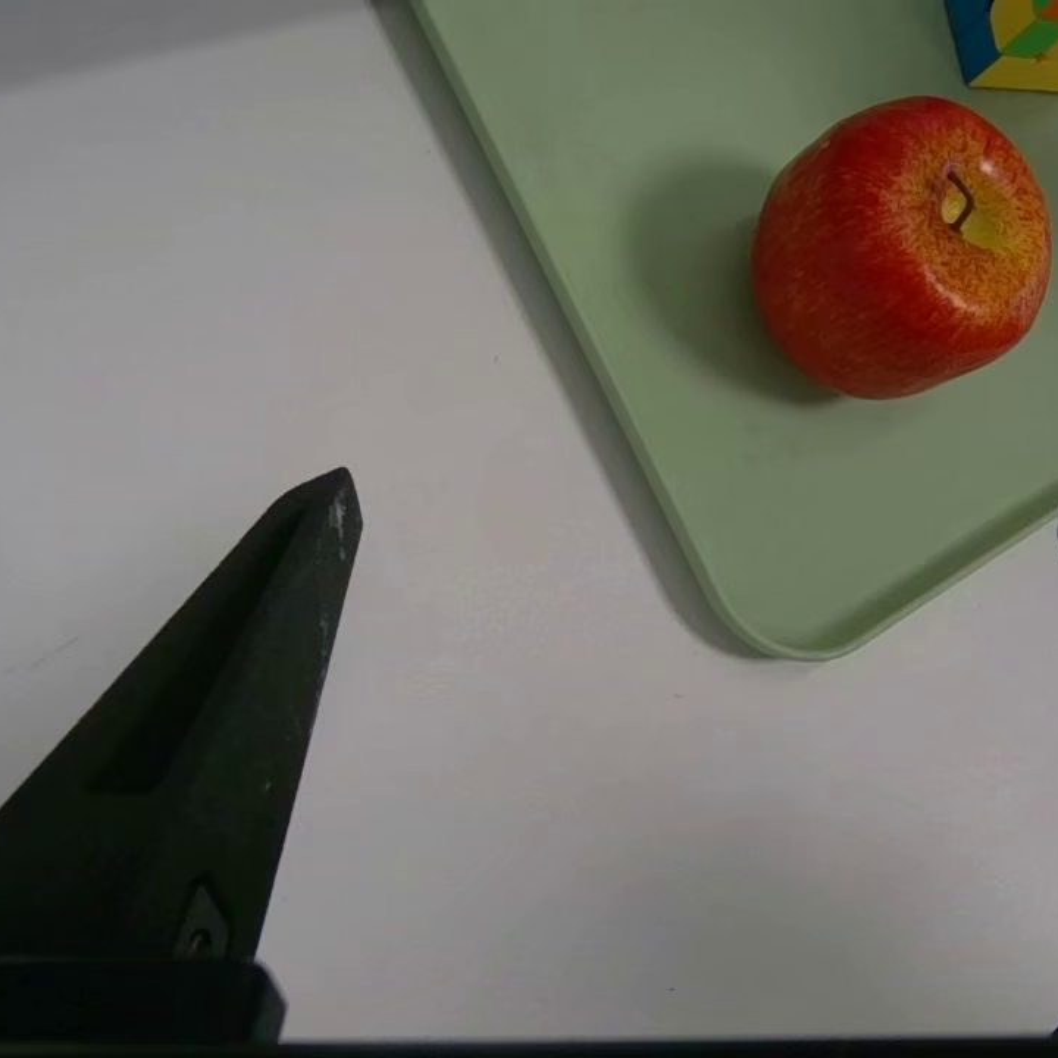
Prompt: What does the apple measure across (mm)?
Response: 81 mm

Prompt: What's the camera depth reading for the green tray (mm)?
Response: 292 mm

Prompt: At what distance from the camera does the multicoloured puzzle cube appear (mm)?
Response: 326 mm

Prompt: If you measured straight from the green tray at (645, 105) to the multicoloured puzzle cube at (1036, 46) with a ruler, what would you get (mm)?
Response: 145 mm

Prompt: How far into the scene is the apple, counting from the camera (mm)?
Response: 232 mm

